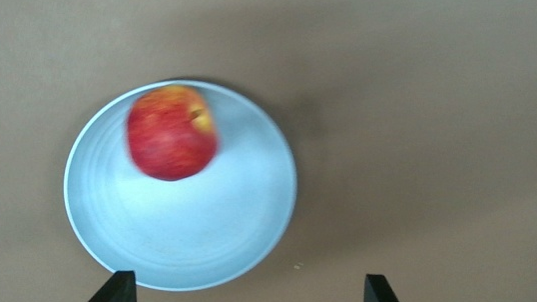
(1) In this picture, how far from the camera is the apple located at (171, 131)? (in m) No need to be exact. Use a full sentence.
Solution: The apple located at (171, 131) is at a depth of 0.28 m.
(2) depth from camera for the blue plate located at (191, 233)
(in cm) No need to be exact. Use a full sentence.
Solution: The blue plate located at (191, 233) appears at a camera distance of 37 cm.
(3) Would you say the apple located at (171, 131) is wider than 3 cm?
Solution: Yes
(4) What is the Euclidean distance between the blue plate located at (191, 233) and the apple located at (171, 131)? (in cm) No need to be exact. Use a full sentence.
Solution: A string stretched from the blue plate located at (191, 233) to the apple located at (171, 131) would measure 13 cm.
